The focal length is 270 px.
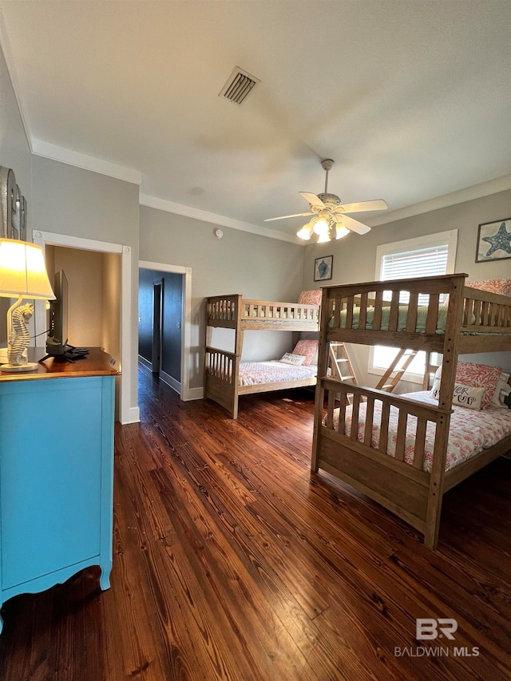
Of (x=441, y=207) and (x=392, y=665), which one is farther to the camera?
(x=441, y=207)

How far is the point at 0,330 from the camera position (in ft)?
4.76

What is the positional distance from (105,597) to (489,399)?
321cm

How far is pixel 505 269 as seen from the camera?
9.27ft

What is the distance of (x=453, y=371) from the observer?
4.97ft

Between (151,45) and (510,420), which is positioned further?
(510,420)

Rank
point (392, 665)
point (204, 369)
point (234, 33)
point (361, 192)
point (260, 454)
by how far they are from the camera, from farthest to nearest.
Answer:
point (204, 369) → point (361, 192) → point (260, 454) → point (234, 33) → point (392, 665)

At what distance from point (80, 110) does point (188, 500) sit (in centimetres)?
303

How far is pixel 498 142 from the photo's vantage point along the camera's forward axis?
2.29m

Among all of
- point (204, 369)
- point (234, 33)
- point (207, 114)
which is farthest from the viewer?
point (204, 369)

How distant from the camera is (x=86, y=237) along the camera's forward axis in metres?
2.83

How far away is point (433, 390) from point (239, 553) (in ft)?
7.74

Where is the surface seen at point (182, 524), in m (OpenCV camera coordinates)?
(-0.45, 1.13, 1.69)

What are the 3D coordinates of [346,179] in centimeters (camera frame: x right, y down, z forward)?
(98, -175, 297)

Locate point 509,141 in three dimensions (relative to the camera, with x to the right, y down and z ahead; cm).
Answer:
(210, -165, 227)

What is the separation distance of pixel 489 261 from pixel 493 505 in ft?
7.80

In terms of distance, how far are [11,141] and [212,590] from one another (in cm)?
294

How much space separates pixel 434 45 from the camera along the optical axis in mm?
1515

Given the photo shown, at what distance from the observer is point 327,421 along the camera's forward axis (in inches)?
88.6

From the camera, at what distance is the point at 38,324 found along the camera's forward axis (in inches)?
103

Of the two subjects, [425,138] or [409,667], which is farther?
[425,138]

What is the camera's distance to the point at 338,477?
2109 millimetres

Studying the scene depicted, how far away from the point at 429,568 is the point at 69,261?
5.36 m
